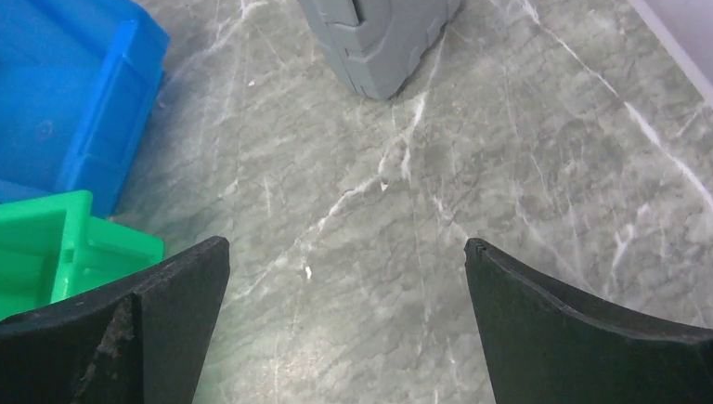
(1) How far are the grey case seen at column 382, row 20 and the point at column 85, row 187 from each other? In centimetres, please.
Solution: approximately 20.5 cm
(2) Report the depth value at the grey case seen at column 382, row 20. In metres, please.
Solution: approximately 0.208 m
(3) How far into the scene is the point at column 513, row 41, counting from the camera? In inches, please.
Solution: approximately 10.7 in
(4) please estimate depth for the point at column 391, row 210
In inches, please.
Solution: approximately 10.0 in
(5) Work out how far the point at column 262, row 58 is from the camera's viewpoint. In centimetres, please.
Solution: approximately 31.2 cm
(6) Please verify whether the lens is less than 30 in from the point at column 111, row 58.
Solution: yep
